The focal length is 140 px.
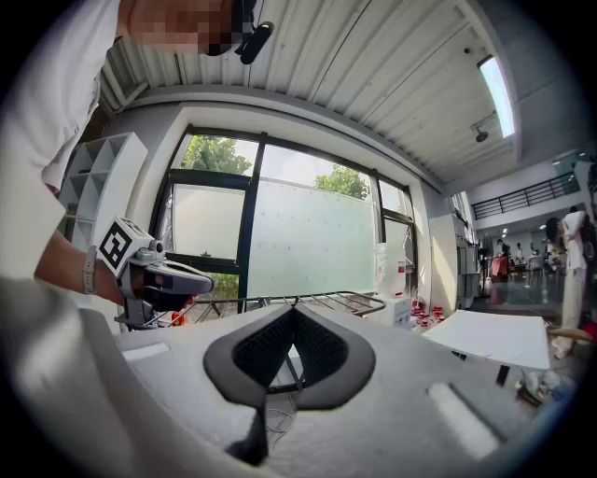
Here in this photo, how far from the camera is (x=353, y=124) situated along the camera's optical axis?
1.338 m

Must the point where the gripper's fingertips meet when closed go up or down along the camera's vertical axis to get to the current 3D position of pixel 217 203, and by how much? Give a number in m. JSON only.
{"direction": "up", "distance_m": 0.369}

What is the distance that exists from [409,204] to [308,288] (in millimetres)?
2302

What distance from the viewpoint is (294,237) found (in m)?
1.404

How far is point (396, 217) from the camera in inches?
74.44

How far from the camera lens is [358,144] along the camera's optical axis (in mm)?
1456

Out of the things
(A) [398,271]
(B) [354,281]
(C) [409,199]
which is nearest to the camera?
(A) [398,271]

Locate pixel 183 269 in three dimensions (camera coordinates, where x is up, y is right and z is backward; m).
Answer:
(-0.059, -0.198, -0.204)

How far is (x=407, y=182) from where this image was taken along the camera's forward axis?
2.023 meters

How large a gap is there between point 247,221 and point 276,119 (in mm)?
1091

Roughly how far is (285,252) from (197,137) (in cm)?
166.6

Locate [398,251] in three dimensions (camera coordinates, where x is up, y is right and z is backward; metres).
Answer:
(-0.139, 0.911, -1.072)

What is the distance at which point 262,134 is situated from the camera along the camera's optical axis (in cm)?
134.7

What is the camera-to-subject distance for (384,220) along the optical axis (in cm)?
183.7

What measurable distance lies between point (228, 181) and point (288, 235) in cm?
78.8

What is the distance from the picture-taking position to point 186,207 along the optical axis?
3.843 feet

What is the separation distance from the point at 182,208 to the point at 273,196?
0.945m

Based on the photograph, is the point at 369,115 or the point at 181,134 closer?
the point at 181,134

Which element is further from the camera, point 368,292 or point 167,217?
point 368,292

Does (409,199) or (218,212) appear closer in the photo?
(218,212)

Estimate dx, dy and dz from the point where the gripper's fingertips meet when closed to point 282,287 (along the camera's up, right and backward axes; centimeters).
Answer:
(-44.1, -12.4, -119.6)

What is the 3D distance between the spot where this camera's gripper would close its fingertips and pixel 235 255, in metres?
1.299

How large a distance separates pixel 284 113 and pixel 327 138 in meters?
0.564

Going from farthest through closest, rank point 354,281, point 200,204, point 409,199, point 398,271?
point 409,199 → point 354,281 → point 200,204 → point 398,271

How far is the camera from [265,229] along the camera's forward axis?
4.359ft

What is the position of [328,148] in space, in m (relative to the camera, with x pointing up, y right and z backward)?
(1.098, 0.417, -1.577)

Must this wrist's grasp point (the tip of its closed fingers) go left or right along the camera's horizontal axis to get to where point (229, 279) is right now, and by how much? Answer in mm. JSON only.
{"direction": "left", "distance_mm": 585}
